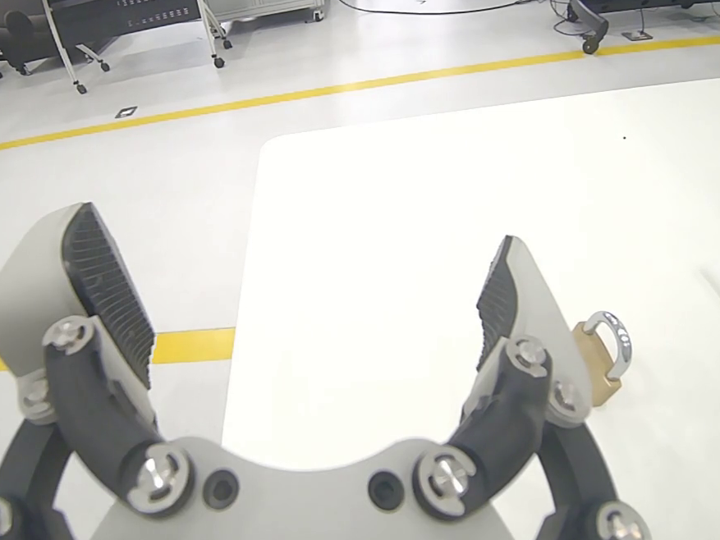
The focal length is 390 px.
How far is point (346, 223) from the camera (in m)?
0.390
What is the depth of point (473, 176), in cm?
40.8
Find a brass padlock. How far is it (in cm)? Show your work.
Position in the image: (607, 371)
Endpoints: (594, 313), (616, 391)
Span in pixels = √((616 - 594)² + (391 - 313)²) = 81 px
Real span ≈ 5.0 cm
Depth = focal length × real span / span in pixels = 390 × 5.0 / 81 = 24.1 cm
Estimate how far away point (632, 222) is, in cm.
33.6
